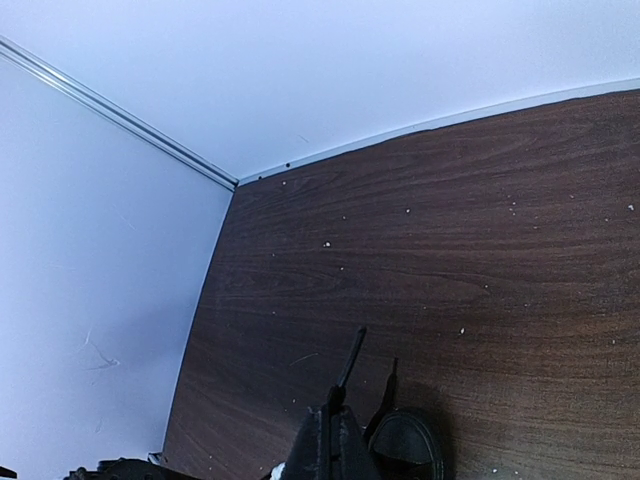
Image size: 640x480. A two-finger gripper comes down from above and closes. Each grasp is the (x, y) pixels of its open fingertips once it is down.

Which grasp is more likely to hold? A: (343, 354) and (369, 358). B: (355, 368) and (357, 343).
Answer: A

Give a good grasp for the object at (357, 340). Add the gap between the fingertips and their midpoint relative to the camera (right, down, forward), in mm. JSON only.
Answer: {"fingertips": [[345, 355], [367, 355]], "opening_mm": 32, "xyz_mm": [38, 143, 394]}

